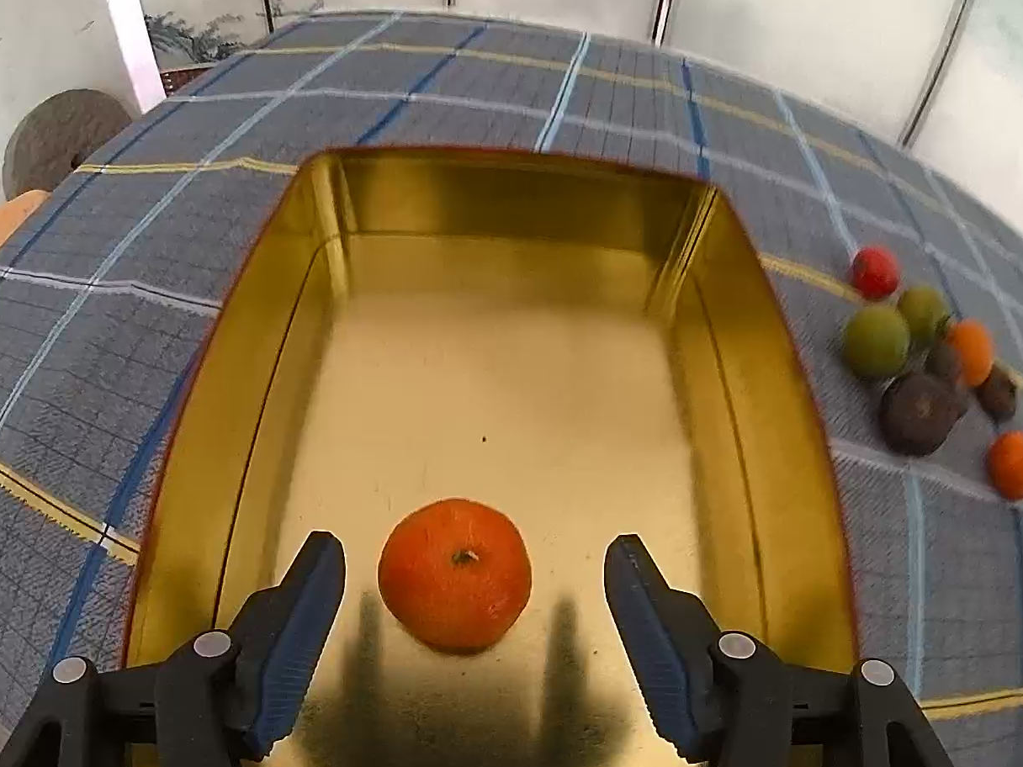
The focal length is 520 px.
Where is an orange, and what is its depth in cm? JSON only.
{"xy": [453, 572], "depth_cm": 11.9}
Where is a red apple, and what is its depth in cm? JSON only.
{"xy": [873, 264], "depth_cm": 21.3}
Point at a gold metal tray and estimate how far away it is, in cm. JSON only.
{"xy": [555, 341], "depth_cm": 19.8}
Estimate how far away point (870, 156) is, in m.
0.344
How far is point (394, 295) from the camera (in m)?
0.207
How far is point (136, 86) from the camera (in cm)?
116.7
